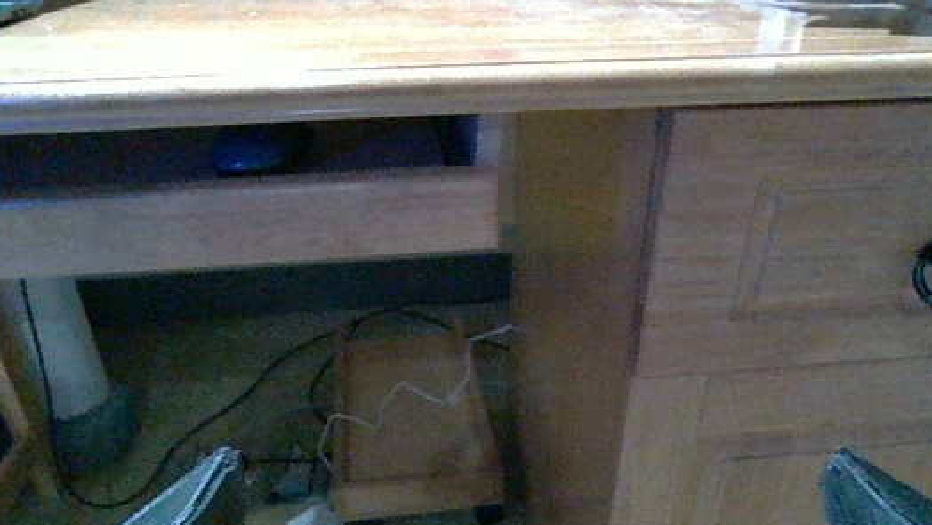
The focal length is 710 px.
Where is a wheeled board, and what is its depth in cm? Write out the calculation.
Location: (418, 436)
Edge pixels: (332, 429), (485, 410)
Size in pixels = √((485 − 332)² + (429 − 410)²) = 154 px
Physical size ≈ 24.3 cm
Depth = focal length × physical size ÷ size in pixels = 710 × 24.3 ÷ 154 = 112.0 cm
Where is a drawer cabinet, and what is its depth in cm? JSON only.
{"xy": [826, 239], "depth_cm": 46.1}
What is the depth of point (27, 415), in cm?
107.5
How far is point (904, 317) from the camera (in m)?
0.504
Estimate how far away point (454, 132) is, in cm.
44.7
